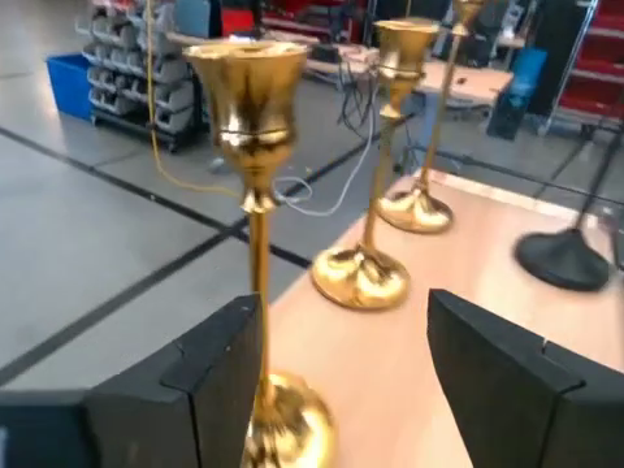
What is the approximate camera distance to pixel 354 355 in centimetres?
22.9

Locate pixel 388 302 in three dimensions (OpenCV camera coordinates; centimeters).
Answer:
(4.8, 4.3, 26.5)

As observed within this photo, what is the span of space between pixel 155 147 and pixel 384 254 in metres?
2.678

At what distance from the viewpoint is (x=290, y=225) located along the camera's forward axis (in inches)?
88.49

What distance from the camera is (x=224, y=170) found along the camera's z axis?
106.95 inches

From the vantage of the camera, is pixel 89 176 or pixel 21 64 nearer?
pixel 89 176

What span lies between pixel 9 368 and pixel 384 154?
159.1 cm

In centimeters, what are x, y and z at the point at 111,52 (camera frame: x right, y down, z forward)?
(-132.6, -119.7, 276.0)

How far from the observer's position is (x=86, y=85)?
3079 mm

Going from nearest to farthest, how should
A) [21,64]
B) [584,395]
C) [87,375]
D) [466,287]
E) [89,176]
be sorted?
[584,395], [466,287], [87,375], [89,176], [21,64]

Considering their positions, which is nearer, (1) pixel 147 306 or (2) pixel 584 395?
(2) pixel 584 395

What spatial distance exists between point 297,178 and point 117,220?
42.96 inches

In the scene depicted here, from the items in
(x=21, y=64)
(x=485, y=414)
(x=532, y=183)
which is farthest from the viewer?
(x=21, y=64)

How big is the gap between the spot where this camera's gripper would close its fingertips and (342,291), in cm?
15.8

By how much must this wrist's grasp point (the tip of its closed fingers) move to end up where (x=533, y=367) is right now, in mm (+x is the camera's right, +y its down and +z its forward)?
(24, 0, -45)

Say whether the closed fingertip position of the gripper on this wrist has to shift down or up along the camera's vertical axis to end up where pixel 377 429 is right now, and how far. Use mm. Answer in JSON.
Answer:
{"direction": "down", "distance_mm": 70}

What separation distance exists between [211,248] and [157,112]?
1257mm

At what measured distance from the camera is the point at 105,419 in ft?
0.125

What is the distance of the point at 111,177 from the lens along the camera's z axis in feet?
8.233

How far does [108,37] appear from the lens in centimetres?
268.9

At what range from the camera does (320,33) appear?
2.537 m

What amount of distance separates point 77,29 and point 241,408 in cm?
351.2

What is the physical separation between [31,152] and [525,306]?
3134mm

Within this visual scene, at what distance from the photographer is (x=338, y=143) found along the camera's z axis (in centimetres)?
327.6

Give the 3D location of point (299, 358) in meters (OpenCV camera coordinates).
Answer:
(-0.007, 0.066, 0.224)

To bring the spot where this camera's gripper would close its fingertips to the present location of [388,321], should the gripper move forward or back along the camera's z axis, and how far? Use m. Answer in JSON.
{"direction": "forward", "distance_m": 0.144}
